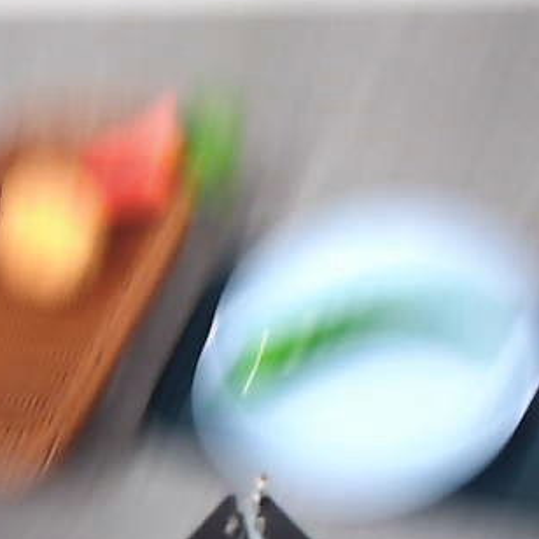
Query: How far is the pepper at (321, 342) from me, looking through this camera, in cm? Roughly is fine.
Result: around 48 centimeters
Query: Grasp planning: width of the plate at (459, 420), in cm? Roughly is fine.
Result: around 19 centimeters
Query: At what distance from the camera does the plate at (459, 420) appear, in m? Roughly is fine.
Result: around 0.43 meters
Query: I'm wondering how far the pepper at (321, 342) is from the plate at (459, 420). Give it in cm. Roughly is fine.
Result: around 10 centimeters
